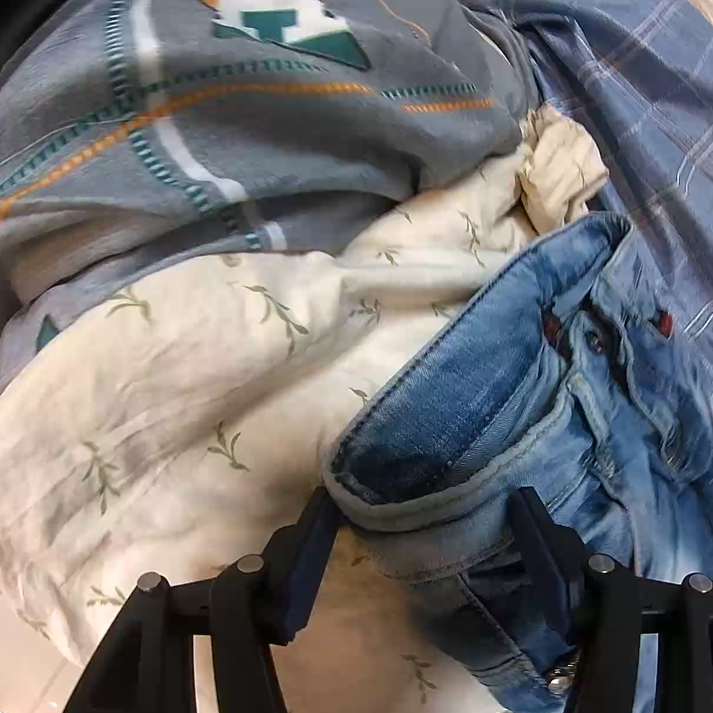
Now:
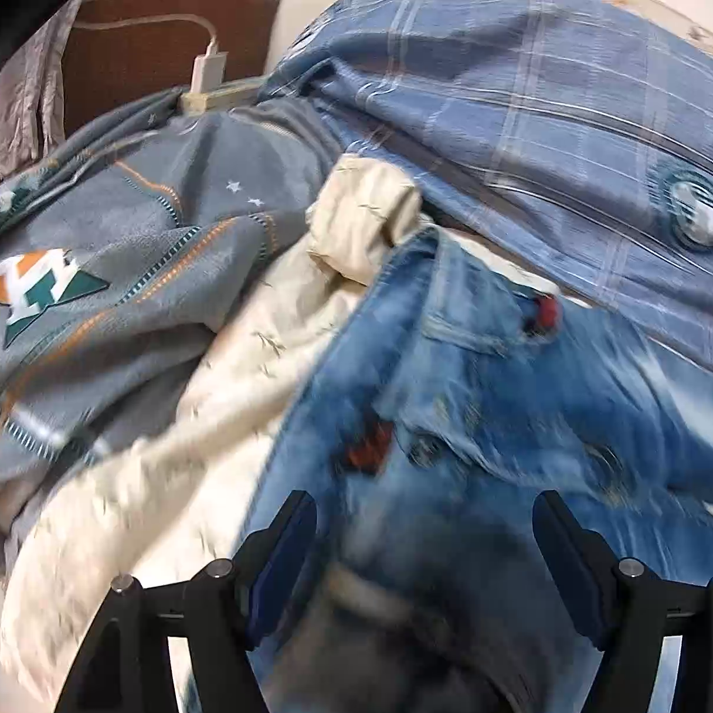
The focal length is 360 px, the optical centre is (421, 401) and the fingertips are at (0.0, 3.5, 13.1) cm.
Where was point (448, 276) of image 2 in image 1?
[626, 252]
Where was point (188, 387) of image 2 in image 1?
[373, 227]
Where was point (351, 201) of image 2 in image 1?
[567, 155]
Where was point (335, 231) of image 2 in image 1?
[550, 170]
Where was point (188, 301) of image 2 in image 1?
[448, 144]
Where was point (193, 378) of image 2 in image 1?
[382, 221]
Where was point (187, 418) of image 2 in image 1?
[378, 259]
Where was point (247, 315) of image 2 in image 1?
[460, 193]
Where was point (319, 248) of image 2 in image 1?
[532, 176]
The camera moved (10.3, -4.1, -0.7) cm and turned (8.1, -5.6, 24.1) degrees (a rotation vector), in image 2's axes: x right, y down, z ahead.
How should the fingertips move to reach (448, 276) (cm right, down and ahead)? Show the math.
Same point in image 1: (626, 252)
Lens distortion: too large to triangulate
Depth ≈ 25.0 cm
Right of the camera ≈ 2.0 cm
Down from the camera ≈ -9.1 cm
Offset = (right, down, depth) - fingertips = (2.0, -9.1, 25.0) - (0.0, 3.5, 13.1) = (2.0, -12.6, 11.9) cm
Would closing now pinch that exact spot? no
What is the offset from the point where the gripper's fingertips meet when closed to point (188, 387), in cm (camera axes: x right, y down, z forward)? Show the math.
Same point in image 1: (373, 227)
Lens distortion: too large to triangulate
Depth ≈ 17.5 cm
Right of the camera ≈ -13.4 cm
Down from the camera ≈ -0.8 cm
Offset = (right, down, depth) - fingertips = (-13.4, -0.8, 17.5) - (0.0, 3.5, 13.1) = (-13.4, -4.3, 4.4) cm
Would closing now pinch that exact spot? no
